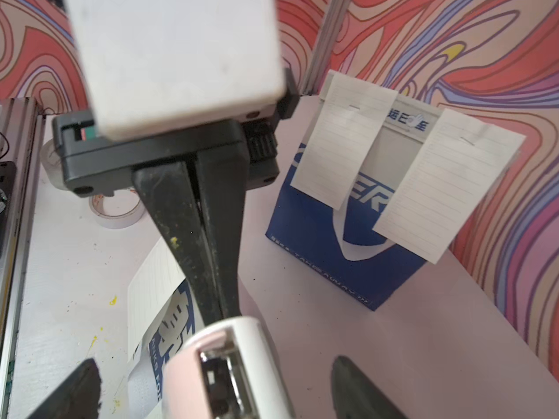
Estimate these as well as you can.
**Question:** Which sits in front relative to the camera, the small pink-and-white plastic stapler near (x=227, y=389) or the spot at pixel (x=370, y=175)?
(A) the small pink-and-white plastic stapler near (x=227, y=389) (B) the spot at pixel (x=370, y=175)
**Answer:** A

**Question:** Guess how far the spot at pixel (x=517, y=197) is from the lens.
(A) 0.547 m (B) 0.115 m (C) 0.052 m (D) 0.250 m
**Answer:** A

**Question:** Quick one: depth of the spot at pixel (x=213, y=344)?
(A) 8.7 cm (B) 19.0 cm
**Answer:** A

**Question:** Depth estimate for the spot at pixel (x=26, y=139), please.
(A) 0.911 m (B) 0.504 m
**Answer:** B

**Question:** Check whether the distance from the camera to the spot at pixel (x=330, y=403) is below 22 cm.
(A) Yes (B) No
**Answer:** B

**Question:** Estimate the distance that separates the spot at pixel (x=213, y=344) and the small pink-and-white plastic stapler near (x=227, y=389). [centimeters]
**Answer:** 1.2 cm

